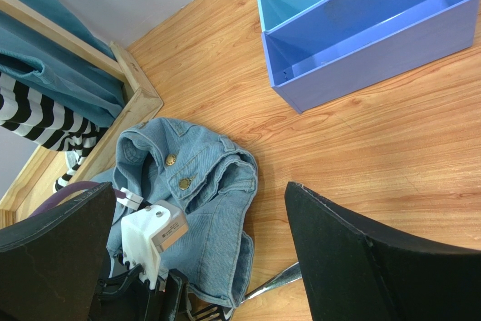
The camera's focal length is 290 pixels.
Input: For alignment with the tray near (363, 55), is a left correction of the hand required? Return a boolean.
Output: false
Input: For alignment with the silver handle, is a left correction of the hand required? Return a boolean.
Output: false
Input: Tell me the along-axis distance from the gripper's tips to the denim jacket. Roughly is fine. Say it as you would aloud.
Output: thirteen centimetres
Input: In the direction the fingers point, how far is the tray ahead of the jaws? Roughly is fine. Say it as you would aloud.
Output: sixteen centimetres
